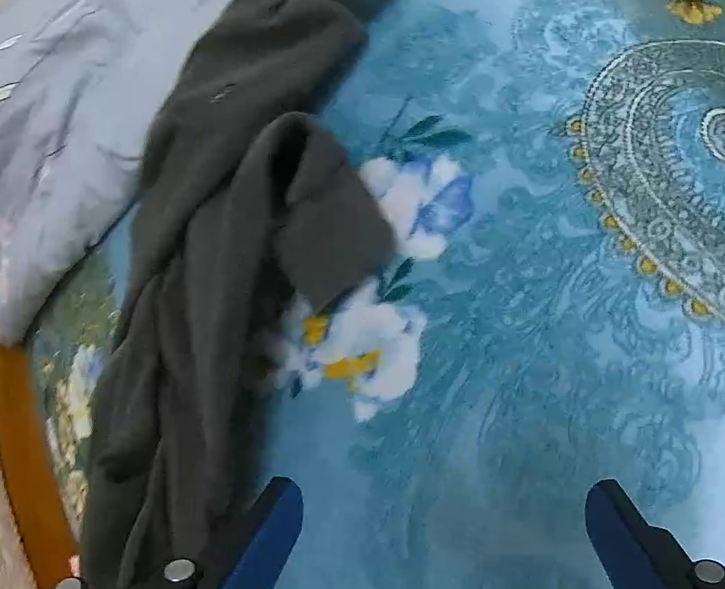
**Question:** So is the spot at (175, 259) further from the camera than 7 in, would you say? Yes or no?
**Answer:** yes

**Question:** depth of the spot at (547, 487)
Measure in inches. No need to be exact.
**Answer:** 7 in

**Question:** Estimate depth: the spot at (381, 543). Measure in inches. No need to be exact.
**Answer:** 10 in

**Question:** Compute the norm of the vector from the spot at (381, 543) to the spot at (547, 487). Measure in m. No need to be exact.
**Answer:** 0.12 m

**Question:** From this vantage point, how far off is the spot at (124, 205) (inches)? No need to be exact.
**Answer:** 18 in

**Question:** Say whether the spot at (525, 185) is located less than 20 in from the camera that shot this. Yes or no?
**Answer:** yes

